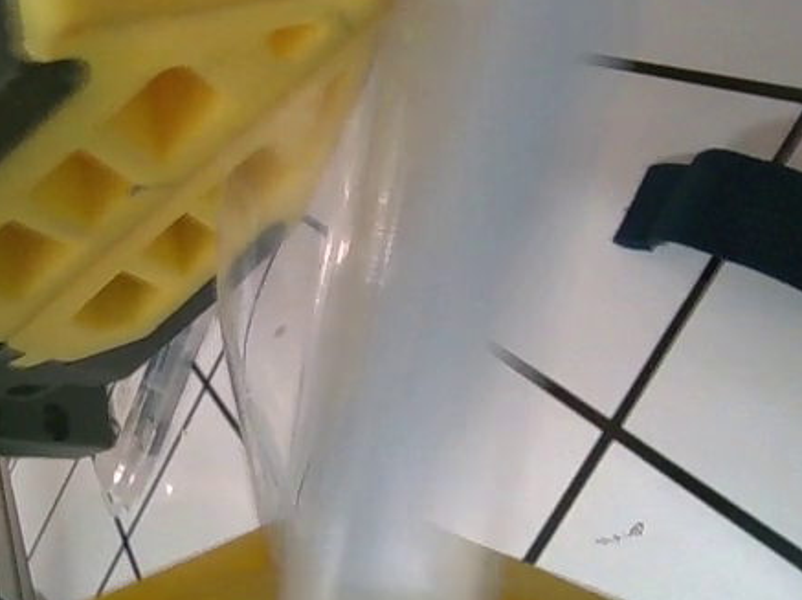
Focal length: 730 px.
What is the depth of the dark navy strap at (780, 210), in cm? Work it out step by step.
Real size ≈ 2.6 cm
Edges: (762, 274), (793, 170)
Size in pixels = √((793 - 762)² + (274 - 170)²) = 109 px
Depth = focal length · real size / size in pixels = 730 · 2.6 / 109 = 17.4 cm
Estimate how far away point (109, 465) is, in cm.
43.1
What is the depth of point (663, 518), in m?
0.180
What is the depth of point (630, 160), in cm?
21.9
